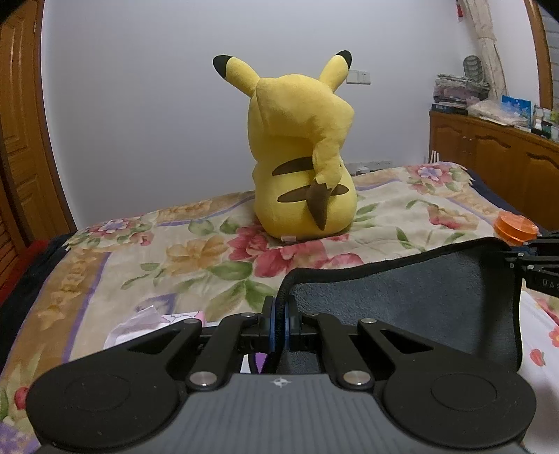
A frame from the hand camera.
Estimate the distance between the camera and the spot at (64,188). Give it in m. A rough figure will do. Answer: 1.23 m
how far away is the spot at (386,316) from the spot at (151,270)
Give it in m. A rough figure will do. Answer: 0.49 m
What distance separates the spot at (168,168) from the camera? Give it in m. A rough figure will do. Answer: 1.37 m
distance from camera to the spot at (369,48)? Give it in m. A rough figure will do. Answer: 1.22 m
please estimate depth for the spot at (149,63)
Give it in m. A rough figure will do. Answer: 1.04 m
